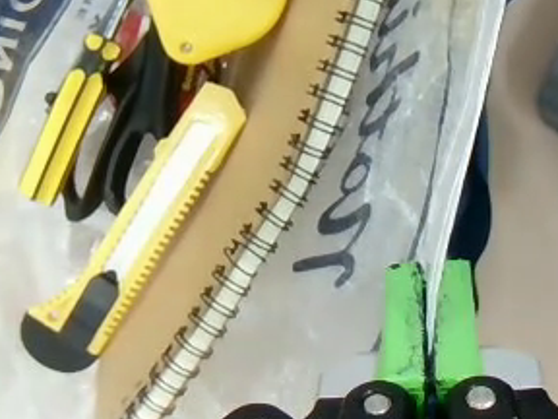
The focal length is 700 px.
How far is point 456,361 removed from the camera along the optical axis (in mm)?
117

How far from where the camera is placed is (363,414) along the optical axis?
4.05 inches

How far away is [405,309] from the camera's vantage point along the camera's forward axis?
0.133 metres

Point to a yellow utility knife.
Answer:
[132, 255]

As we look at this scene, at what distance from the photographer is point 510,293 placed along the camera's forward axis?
36.7 centimetres

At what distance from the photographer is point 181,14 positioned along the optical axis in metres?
0.243

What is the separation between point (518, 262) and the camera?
1.194ft

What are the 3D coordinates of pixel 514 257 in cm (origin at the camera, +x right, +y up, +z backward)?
(12.6, -2.8, -36.3)

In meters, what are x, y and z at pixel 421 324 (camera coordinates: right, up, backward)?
(0.026, -0.022, -0.128)

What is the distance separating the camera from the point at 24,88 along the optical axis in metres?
0.318

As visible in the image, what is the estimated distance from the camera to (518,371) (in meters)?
0.113
